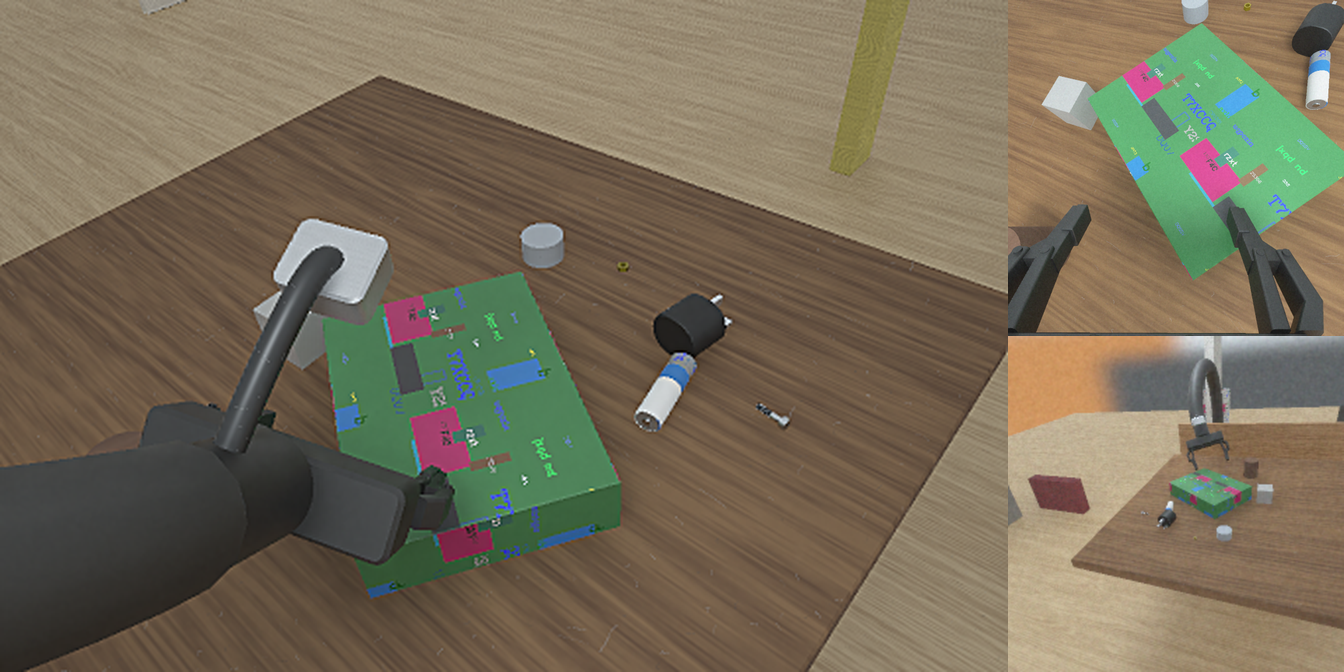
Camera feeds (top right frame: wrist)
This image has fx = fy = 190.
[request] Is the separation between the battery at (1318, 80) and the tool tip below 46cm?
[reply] Yes
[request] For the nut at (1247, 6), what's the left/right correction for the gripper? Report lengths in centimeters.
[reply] It's 12.4cm right.
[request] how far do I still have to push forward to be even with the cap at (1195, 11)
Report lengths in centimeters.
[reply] 25.5cm along the approach axis.
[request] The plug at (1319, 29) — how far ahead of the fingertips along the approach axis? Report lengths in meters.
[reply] About 0.159m along the axis.
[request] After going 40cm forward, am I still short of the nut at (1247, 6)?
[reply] No
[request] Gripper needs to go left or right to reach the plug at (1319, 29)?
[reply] Right, as far as I can tell.
